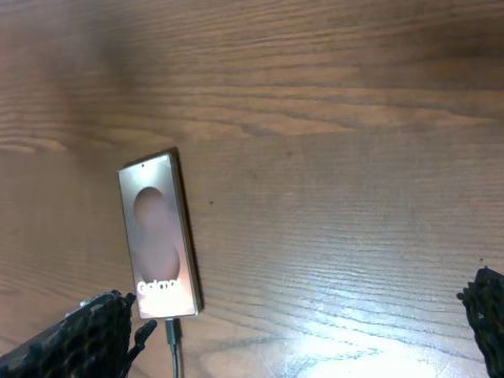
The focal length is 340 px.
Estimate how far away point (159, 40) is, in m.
0.36
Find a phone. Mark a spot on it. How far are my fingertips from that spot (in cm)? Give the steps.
Where the fingertips would meet: at (285, 312), depth: about 9.5 cm
Phone: at (150, 183), depth: about 34.8 cm
Forward = object depth - fingertip depth = 34.8 - 9.5 = 25.3 cm
Right of the fingertips: about -13.9 cm
Down from the fingertips: about -3.9 cm
Distance = sqrt(forward^2 + right^2 + down^2) = sqrt(25.3^2 + (-13.9)^2 + (-3.9)^2) = 29.1 cm
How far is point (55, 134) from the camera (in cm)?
41.9
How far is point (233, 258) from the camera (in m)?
0.32
